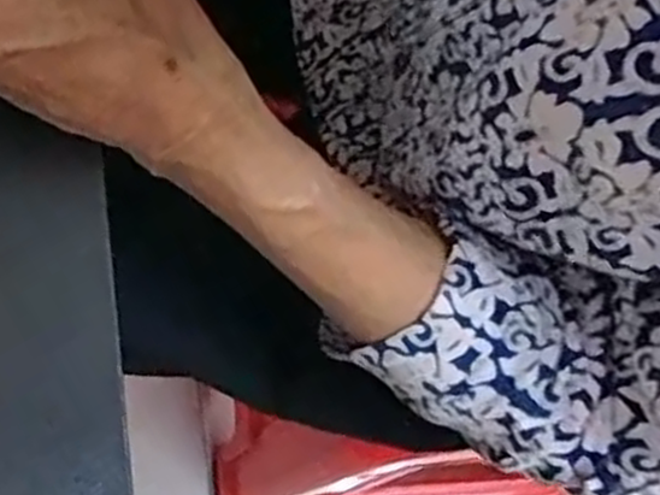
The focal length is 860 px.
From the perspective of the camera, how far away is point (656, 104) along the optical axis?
25.4 centimetres

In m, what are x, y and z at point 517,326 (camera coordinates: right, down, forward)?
(0.057, 0.026, 0.323)

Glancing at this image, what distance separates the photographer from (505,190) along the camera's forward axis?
0.312 meters

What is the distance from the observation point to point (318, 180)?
28.4cm

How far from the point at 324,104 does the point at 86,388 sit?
8.78 inches

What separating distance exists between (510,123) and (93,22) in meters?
0.136

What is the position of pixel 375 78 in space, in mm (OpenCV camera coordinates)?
(17, -81, 434)

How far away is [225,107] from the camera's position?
10.26 inches

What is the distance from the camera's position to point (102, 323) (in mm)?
266

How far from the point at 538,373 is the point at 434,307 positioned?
4.4cm

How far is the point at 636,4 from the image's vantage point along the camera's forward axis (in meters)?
0.246

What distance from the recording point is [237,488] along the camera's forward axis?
34.40 inches

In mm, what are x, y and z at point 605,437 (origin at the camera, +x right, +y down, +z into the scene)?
(86, 64, 334)

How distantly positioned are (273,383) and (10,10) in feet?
1.030

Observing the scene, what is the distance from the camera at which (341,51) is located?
1.403 ft

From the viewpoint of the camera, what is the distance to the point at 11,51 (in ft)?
0.754
